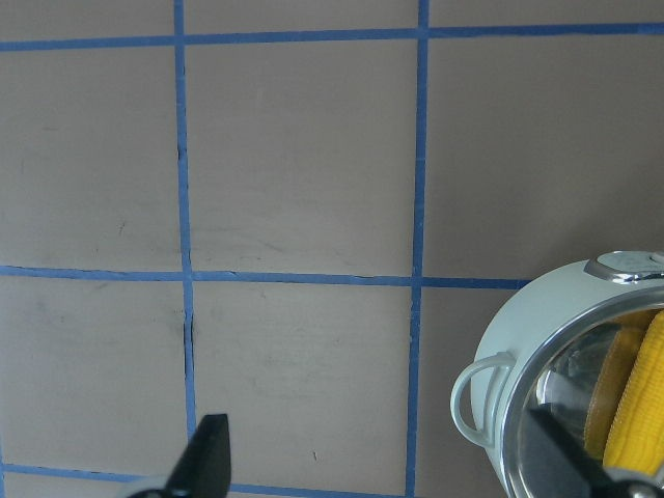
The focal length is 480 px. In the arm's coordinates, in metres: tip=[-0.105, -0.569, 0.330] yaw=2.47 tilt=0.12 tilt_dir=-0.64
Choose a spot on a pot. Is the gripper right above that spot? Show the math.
Pot: pixel (552, 331)
Spot straight below the gripper: (385, 271)
Offset right in the picture ~ 0.123 m
Offset up in the picture ~ -0.024 m
Picture right, in the arm's axes = (cos(yaw), sin(yaw)) = (cos(2.47), sin(2.47)) = (-0.783, 0.622)
Picture up, in the arm's axes = (-sin(yaw), cos(yaw)) = (-0.622, -0.783)
Move = offset right * picture right + offset up * picture up = 0.123 * (-0.783, 0.622) + (-0.024) * (-0.622, -0.783) = (-0.081, 0.095) m
Goal = tip + move = (-0.105, -0.569) + (-0.081, 0.095) = (-0.186, -0.474) m
Length of the move = sqrt((-0.081)**2 + 0.095**2) = 0.125 m
Lined up (within 0.02 m)? 0.125 >= 0.02, so no
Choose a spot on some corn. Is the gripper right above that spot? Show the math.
Corn: pixel (635, 445)
Spot straight below the gripper: (385, 271)
Offset right in the picture ~ 0.204 m
Offset up in the picture ~ -0.129 m
Picture right, in the arm's axes = (cos(yaw), sin(yaw)) = (cos(2.47), sin(2.47)) = (-0.783, 0.622)
Picture up, in the arm's axes = (-sin(yaw), cos(yaw)) = (-0.622, -0.783)
Move = offset right * picture right + offset up * picture up = 0.204 * (-0.783, 0.622) + (-0.129) * (-0.622, -0.783) = (-0.079, 0.228) m
Goal = tip + move = (-0.105, -0.569) + (-0.079, 0.228) = (-0.184, -0.341) m
Length of the move = sqrt((-0.079)**2 + 0.228**2) = 0.241 m
Lined up (within 0.02 m)? 0.241 >= 0.02, so no
